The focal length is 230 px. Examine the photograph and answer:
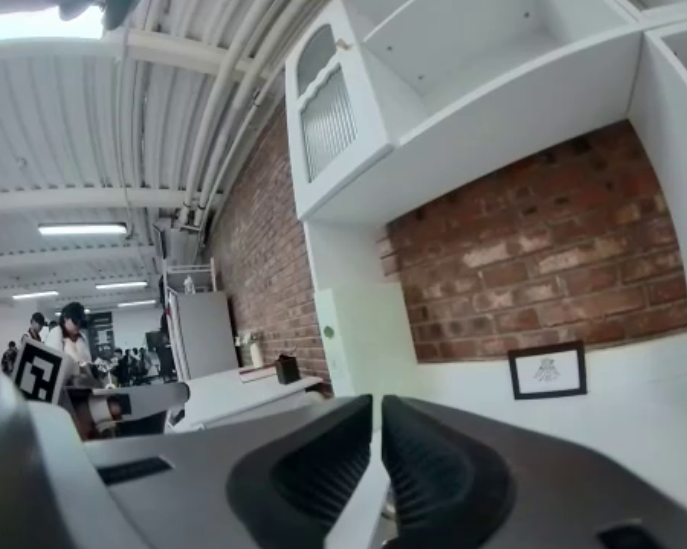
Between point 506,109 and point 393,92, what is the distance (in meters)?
0.250

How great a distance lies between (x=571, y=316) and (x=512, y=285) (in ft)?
0.514

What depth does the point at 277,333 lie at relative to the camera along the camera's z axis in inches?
58.46

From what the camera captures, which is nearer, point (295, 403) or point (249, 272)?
point (295, 403)

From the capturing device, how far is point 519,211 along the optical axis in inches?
17.14

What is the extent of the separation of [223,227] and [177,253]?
1.673 m

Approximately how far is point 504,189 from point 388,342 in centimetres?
47.3

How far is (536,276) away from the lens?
413 mm

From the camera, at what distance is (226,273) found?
2.449 meters

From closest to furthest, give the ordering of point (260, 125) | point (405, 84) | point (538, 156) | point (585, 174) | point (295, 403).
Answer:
1. point (585, 174)
2. point (538, 156)
3. point (405, 84)
4. point (295, 403)
5. point (260, 125)

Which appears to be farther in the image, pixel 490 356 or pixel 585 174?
pixel 490 356

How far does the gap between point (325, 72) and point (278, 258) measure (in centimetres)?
107.3

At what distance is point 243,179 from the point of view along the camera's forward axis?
6.500 ft

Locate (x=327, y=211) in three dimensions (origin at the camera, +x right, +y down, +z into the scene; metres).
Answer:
(-0.039, -0.147, 0.530)

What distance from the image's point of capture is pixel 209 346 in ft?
6.575

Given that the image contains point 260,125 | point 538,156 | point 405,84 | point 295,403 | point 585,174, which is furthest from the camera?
point 260,125

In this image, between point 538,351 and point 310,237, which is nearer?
point 538,351

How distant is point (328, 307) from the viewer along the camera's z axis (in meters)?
0.466

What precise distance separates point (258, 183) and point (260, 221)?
1.012 feet

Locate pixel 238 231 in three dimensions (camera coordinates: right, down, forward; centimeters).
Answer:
(-95.9, -39.4, 205.3)

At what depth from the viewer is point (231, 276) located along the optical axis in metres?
2.305

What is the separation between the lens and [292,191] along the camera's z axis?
1.256 meters

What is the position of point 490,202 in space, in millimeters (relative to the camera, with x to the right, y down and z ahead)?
(362, -186, 488)
